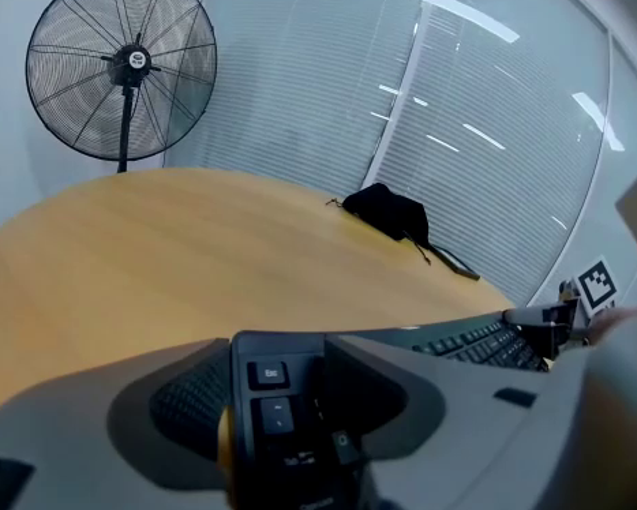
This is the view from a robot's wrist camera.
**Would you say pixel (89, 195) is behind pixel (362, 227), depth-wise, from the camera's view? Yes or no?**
No

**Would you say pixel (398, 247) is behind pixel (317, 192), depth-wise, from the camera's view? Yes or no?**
No

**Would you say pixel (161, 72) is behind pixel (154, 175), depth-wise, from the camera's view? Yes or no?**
Yes

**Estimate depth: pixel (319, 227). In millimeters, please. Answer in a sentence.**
That's 379 millimeters.

